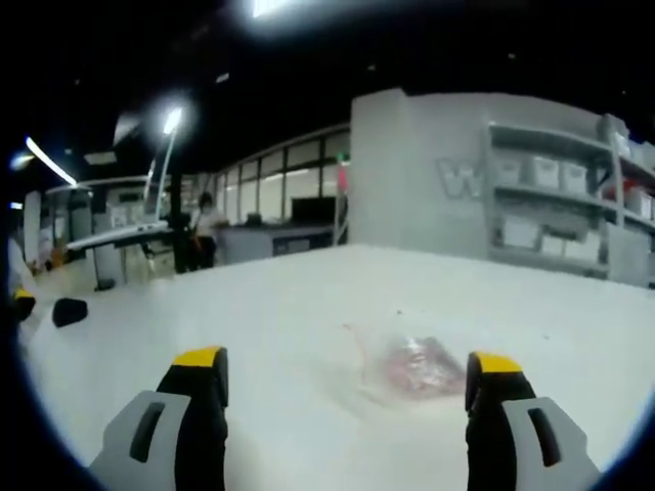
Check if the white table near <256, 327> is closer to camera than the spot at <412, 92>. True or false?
True
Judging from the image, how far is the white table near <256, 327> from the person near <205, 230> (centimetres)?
Around 266 cm.
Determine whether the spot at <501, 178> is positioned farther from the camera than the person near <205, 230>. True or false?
False
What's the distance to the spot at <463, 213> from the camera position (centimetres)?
Close to 113 cm.
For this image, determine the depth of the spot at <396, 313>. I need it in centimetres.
That's 32 cm.
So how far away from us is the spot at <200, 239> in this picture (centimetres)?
Somewhere near 230 cm.
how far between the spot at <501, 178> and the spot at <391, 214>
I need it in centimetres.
About 136 cm, straight-line.
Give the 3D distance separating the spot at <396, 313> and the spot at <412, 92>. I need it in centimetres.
About 298 cm.
